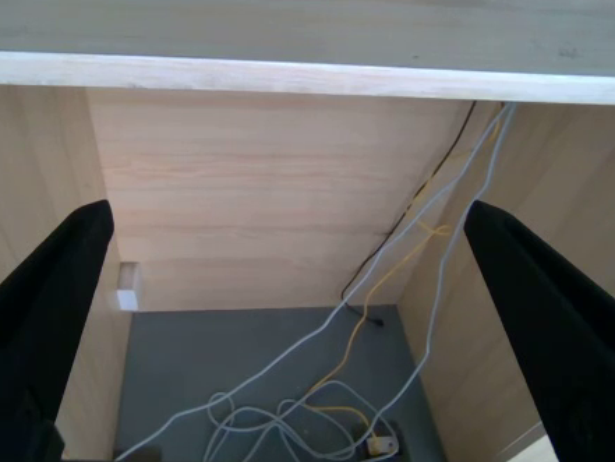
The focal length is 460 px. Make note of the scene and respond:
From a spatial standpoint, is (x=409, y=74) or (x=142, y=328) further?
(x=142, y=328)

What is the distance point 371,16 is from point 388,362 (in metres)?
1.015

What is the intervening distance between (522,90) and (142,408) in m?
1.012

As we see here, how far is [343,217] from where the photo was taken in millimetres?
1035

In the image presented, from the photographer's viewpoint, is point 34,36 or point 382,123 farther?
point 382,123

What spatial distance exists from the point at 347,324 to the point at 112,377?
0.596m

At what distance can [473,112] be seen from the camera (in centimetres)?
89.4

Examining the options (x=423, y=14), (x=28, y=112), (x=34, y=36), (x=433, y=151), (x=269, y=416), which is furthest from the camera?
(x=269, y=416)

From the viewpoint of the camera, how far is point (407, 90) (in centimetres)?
25.9

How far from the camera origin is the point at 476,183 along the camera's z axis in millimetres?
953

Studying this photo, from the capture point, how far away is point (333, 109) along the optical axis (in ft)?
2.744

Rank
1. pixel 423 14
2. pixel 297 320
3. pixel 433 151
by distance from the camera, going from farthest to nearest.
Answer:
pixel 297 320, pixel 433 151, pixel 423 14

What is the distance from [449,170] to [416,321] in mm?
417

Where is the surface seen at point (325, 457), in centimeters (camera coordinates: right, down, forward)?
(3.9, 50.2, 104.4)

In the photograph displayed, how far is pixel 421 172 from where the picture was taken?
97.6 cm

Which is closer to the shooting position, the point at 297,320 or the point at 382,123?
the point at 382,123

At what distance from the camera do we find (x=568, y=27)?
34.1 cm

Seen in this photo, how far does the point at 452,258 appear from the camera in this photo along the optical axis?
41.06 inches

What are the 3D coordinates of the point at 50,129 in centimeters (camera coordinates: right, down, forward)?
(-31.9, -12.6, 55.7)

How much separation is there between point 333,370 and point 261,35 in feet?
3.303

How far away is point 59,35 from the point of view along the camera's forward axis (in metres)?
0.228

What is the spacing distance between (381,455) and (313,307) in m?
0.384

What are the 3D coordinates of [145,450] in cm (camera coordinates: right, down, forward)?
(-34.6, 47.1, 97.2)
